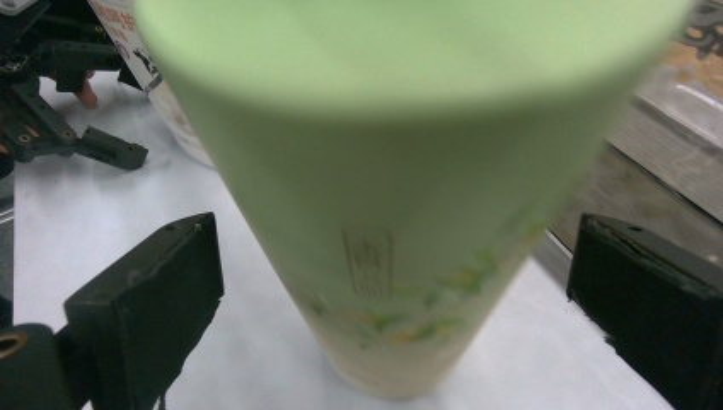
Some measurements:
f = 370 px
[request] What's the depth to the spot at pixel (x=36, y=238)?
[reply] 25.3 centimetres.
[request] At what distance from the camera does the green bottle at (x=384, y=197) appear?
[reply] 4.7 centimetres.
[request] depth of the spot at pixel (x=190, y=337)
[reply] 7.5 centimetres.
[request] The spot at pixel (x=138, y=134) is how far from the camera?
[reply] 30.7 centimetres.
